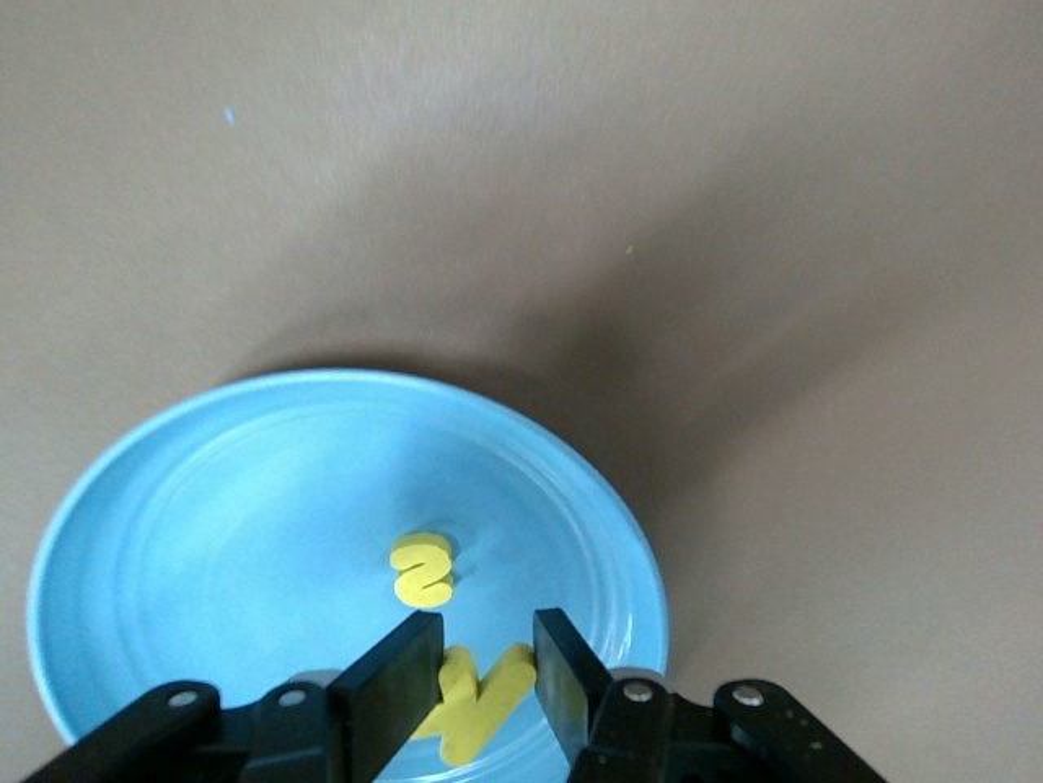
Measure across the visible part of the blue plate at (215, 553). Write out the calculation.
True span: about 17.3 cm
Opposite edges: (34, 573), (623, 503)
Apparent span = sqrt((623 - 34)^2 + (573 - 503)^2) = 593 px
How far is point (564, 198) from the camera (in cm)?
18.4
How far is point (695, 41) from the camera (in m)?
0.172
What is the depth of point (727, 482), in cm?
21.6
